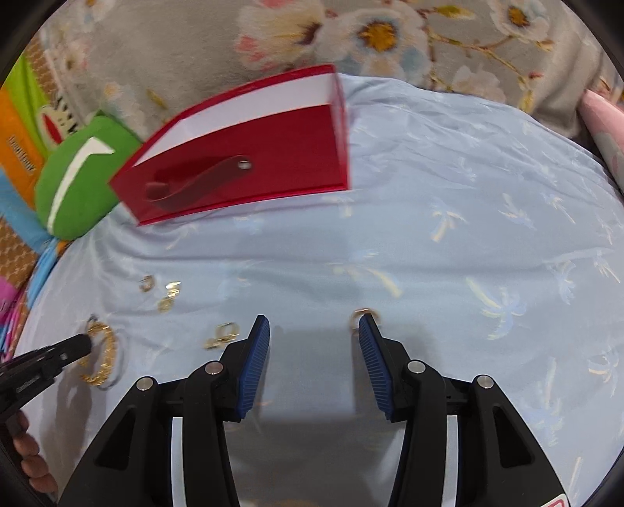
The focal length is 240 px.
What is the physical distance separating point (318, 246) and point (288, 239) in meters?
0.029

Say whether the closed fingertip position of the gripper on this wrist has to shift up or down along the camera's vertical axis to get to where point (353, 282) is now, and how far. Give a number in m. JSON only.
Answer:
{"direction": "up", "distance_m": 0.023}

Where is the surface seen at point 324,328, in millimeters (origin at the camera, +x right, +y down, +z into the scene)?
(7, 40, 141)

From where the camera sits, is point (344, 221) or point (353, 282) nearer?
point (353, 282)

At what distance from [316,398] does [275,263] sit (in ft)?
0.338

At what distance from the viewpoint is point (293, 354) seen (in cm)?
13.4

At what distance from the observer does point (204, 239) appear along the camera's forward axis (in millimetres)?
231

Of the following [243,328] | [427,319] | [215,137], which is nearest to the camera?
[427,319]

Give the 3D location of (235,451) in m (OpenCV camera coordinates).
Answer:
(-0.043, 0.103, 0.097)

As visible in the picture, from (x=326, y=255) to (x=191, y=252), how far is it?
0.452 ft

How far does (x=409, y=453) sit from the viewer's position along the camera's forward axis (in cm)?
4.2

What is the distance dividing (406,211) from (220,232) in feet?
0.587

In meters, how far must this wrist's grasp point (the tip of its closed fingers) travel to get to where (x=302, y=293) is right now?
0.036

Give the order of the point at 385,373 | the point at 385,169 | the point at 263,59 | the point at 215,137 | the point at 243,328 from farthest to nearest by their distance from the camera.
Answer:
the point at 263,59
the point at 385,169
the point at 215,137
the point at 243,328
the point at 385,373

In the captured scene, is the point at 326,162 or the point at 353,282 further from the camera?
the point at 326,162

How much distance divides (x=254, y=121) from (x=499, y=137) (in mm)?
347

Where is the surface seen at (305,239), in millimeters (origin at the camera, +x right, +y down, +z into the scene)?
(-7, -18, 197)

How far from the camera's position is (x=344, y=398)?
0.111 m

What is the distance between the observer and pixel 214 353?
5.56 inches

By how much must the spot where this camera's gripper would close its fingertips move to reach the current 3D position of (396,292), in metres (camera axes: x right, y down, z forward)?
(0.051, -0.017, 0.017)

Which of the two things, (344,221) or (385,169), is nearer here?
(344,221)

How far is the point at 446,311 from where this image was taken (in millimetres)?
130

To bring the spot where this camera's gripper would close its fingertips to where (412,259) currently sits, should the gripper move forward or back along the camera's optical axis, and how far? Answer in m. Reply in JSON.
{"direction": "forward", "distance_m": 0.033}

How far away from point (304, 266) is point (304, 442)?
4.58 inches

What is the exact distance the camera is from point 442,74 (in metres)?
0.315

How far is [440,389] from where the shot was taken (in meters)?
0.063

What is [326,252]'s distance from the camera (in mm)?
182
